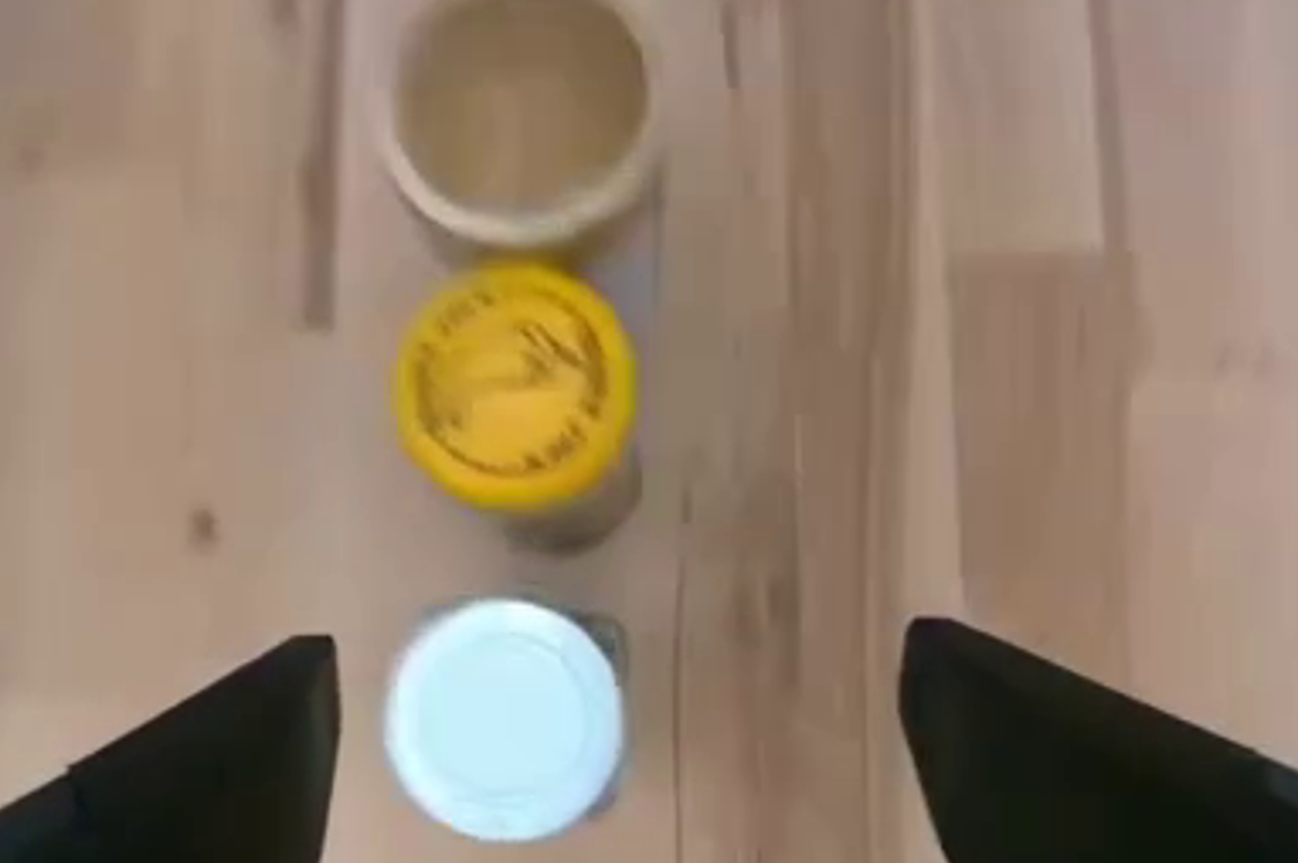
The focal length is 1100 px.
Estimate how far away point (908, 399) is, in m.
0.316
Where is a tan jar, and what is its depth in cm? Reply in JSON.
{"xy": [521, 110], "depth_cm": 22.2}
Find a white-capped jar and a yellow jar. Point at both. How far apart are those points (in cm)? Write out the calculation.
White-capped jar: pixel (504, 721), depth: about 20.8 cm
Yellow jar: pixel (511, 389), depth: about 21.4 cm
Gap in the image plane: about 6.3 cm
Depth gap = 21.4 - 20.8 = 0.6 cm
Straight-line distance = sqrt(gap in the image plane^2 + depth gap^2) = sqrt(6.3^2 + 0.6^2) = 6.3 cm
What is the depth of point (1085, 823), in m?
0.077
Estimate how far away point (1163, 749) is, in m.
0.076
